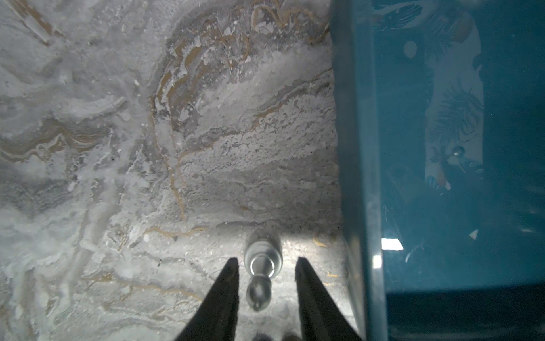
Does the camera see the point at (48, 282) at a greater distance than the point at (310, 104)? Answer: Yep.
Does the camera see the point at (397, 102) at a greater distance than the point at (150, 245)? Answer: Nope.
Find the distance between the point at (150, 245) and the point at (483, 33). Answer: Around 9.3in.
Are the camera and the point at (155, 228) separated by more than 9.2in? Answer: Nope.
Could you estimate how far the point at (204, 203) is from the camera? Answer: Roughly 5.1in.
